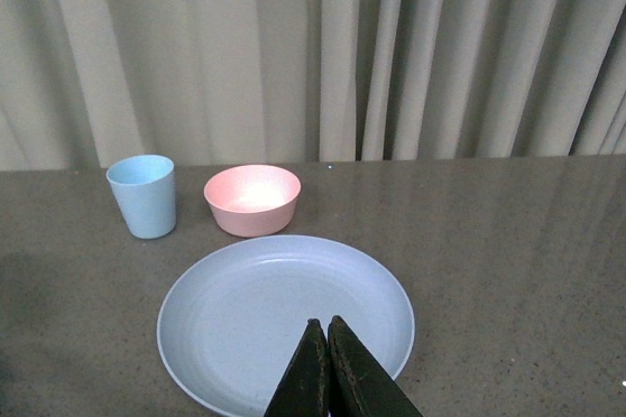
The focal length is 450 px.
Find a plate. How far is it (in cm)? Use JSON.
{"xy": [235, 314], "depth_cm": 42.3}
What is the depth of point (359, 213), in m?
0.582
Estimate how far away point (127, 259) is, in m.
0.508
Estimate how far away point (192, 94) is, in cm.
66.8
